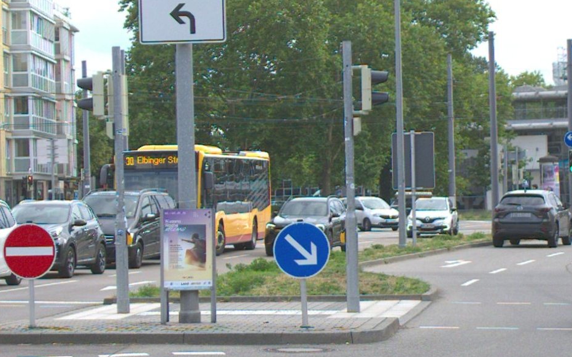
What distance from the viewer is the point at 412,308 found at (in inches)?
1105

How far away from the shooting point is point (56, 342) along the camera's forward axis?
2175 cm

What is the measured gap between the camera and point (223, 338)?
70.9 ft

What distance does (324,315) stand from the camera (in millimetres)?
26243
